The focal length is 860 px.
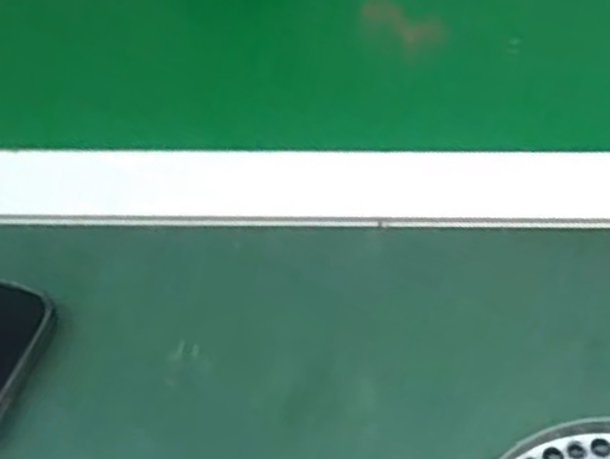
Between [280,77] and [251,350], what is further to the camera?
[280,77]

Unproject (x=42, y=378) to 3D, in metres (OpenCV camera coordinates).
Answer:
(-0.100, 0.057, 0.327)

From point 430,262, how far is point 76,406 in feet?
0.513

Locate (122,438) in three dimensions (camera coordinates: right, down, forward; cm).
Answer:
(-6.8, 7.8, 31.5)

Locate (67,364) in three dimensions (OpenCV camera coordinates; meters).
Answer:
(-0.092, 0.052, 0.332)

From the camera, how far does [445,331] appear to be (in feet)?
1.147

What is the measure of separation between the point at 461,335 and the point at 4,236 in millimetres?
199

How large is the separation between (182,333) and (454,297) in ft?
0.371

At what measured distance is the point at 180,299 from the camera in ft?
1.177

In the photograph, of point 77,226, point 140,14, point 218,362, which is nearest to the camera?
point 218,362

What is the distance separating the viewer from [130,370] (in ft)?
1.092

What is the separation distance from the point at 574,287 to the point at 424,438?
3.67 inches

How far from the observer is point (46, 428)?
0.315m

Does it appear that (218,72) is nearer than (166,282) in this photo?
No

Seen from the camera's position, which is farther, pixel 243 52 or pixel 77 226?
pixel 243 52

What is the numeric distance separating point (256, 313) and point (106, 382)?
0.067 m

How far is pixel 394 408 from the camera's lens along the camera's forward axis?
32.9 centimetres

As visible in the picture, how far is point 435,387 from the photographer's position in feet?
1.100

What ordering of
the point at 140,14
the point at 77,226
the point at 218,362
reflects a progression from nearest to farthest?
the point at 218,362 → the point at 77,226 → the point at 140,14

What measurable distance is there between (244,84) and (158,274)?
0.298 metres

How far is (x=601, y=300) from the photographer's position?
1.147 ft

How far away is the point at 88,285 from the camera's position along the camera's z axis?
35.9cm

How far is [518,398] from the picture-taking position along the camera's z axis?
12.99 inches
